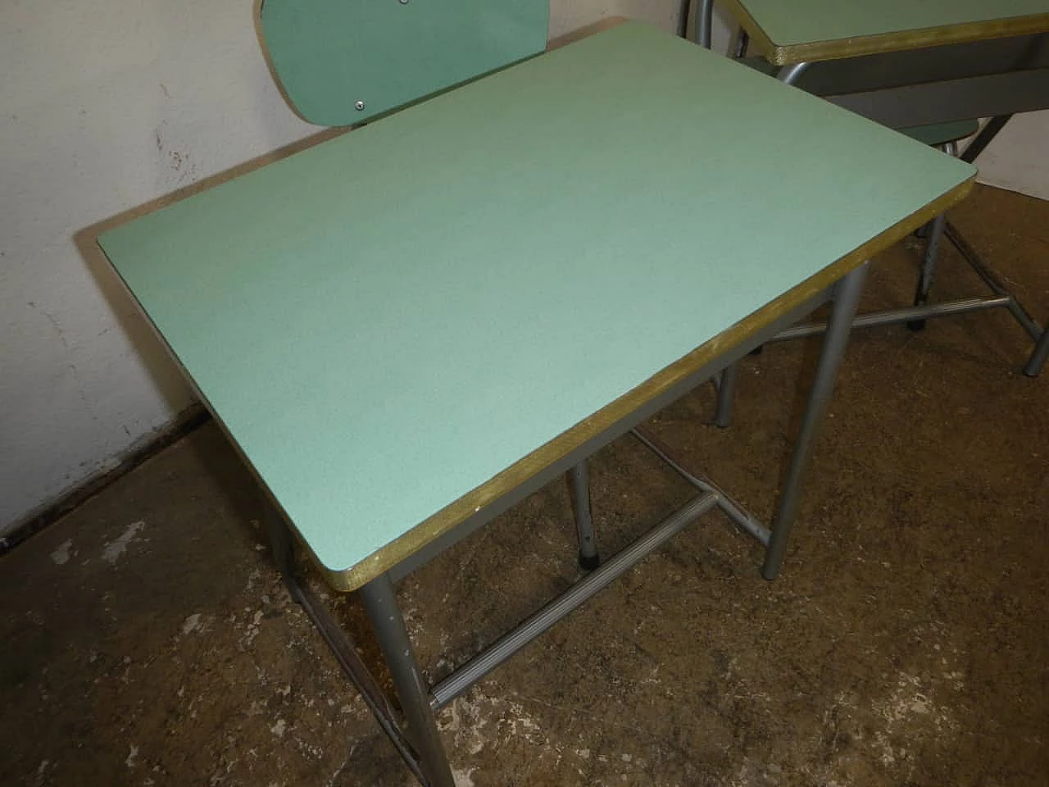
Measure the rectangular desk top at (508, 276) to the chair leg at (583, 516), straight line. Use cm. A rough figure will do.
Estimated: 62 cm.

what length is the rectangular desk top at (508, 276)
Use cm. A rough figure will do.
Best guess, 76 cm.

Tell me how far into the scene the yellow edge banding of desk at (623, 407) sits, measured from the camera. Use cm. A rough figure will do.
Close to 88 cm.

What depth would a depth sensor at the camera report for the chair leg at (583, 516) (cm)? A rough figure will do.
The depth is 152 cm.

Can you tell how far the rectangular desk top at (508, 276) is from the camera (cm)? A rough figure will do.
Looks like 98 cm.

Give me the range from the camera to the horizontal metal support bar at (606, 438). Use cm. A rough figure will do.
About 94 cm from the camera.

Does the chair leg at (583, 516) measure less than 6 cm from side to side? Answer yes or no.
yes

